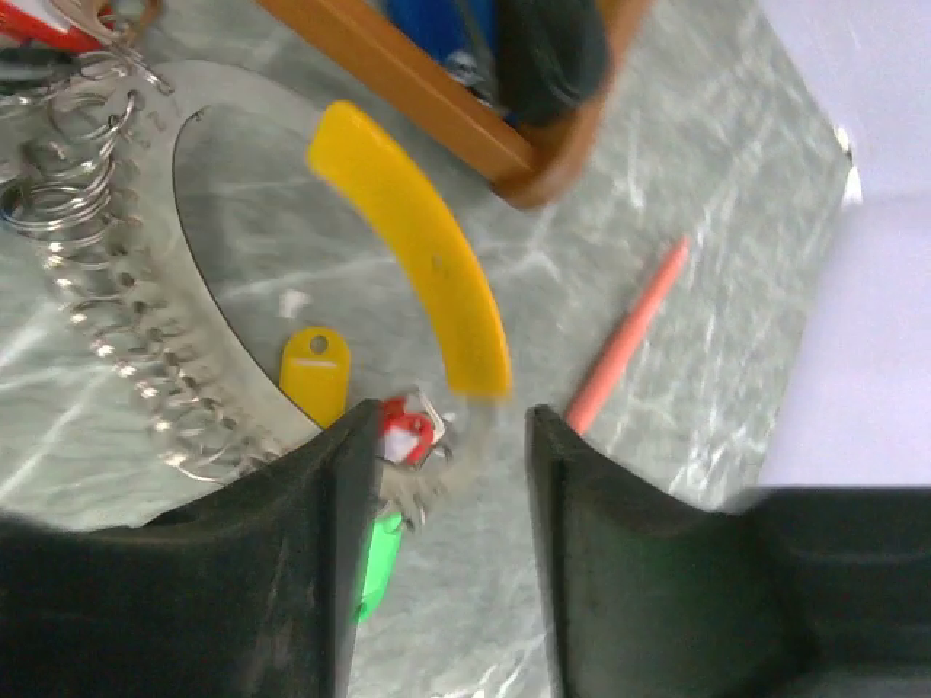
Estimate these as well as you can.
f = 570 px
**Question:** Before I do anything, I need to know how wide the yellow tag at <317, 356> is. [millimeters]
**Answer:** 22 mm

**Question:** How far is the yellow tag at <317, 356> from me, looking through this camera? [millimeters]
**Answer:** 187 mm

